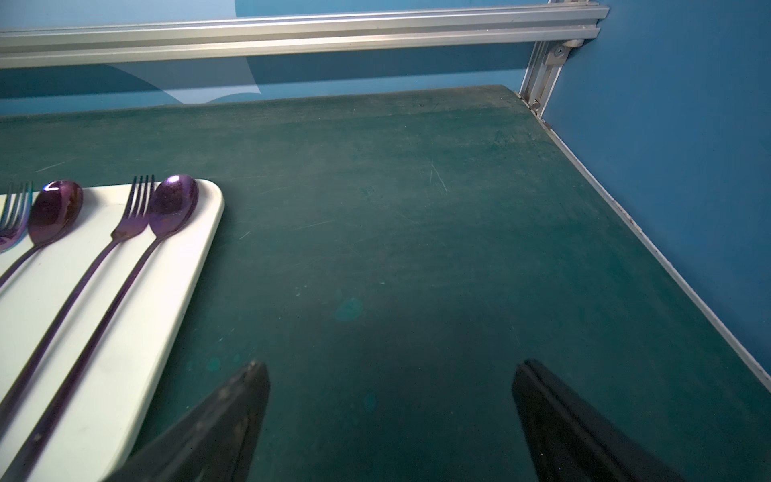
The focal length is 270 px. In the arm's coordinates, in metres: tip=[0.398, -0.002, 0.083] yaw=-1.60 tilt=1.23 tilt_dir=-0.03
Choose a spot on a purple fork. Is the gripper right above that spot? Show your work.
Purple fork: at (135, 210)
Spot straight below the gripper: (384, 434)
Offset right in the image ≈ -0.229 m
Offset up in the image ≈ 0.157 m
Image right, in the arm's axes = (cos(yaw), sin(yaw)) = (cos(-1.60), sin(-1.60)) = (-0.029, -1.000)
Image up, in the arm's axes = (-sin(yaw), cos(yaw)) = (1.000, -0.029)
Move = offset right × image right + offset up × image up = -0.229 × (-0.029, -1.000) + 0.157 × (1.000, -0.029) = (0.164, 0.224) m
Goal = tip + move = (0.398, -0.002) + (0.164, 0.224) = (0.562, 0.222) m
Distance to move = √(0.164² + 0.224²) = 0.278 m
Lined up (within 0.02 m)? 0.278 ≥ 0.02, so no
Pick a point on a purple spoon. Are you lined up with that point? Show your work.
Purple spoon: at (173, 205)
Spot straight below the gripper: (384, 434)
Offset right in the image ≈ -0.194 m
Offset up in the image ≈ 0.160 m
Image right, in the arm's axes = (cos(yaw), sin(yaw)) = (cos(-1.60), sin(-1.60)) = (-0.029, -1.000)
Image up, in the arm's axes = (-sin(yaw), cos(yaw)) = (1.000, -0.029)
Move = offset right × image right + offset up × image up = -0.194 × (-0.029, -1.000) + 0.160 × (1.000, -0.029) = (0.166, 0.189) m
Goal = tip + move = (0.398, -0.002) + (0.166, 0.189) = (0.564, 0.187) m
Distance to move = √(0.166² + 0.189²) = 0.252 m
Lined up (within 0.02 m)? 0.252 ≥ 0.02, so no
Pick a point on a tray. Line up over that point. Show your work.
Tray: at (126, 355)
Spot straight below the gripper: (384, 434)
Offset right in the image ≈ -0.166 m
Offset up in the image ≈ 0.039 m
Image right, in the arm's axes = (cos(yaw), sin(yaw)) = (cos(-1.60), sin(-1.60)) = (-0.029, -1.000)
Image up, in the arm's axes = (-sin(yaw), cos(yaw)) = (1.000, -0.029)
Move = offset right × image right + offset up × image up = -0.166 × (-0.029, -1.000) + 0.039 × (1.000, -0.029) = (0.044, 0.165) m
Goal = tip + move = (0.398, -0.002) + (0.044, 0.165) = (0.442, 0.163) m
Distance to move = √(0.044² + 0.165²) = 0.171 m
Already lined up (within 0.02 m)? 0.171 ≥ 0.02, so no
